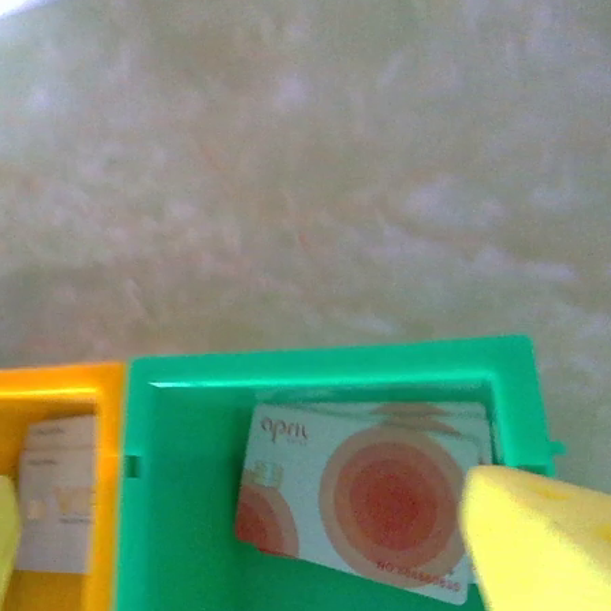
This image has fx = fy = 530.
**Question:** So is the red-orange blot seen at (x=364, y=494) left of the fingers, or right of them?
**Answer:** Right.

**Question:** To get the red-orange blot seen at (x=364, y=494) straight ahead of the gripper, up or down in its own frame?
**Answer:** Down.

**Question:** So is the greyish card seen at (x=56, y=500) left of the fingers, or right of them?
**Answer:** Left.

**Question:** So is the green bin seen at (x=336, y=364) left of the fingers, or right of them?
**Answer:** Right.

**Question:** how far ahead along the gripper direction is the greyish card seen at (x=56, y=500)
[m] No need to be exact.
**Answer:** Approximately 0.12 meters.

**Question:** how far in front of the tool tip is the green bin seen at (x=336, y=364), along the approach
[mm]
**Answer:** Approximately 61 millimeters.

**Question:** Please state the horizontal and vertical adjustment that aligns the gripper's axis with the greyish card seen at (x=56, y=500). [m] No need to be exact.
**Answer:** Left 0.08 meters; down 0.13 meters.

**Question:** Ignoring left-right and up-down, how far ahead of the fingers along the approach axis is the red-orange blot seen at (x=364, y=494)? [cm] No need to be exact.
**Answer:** Approximately 8 centimeters.

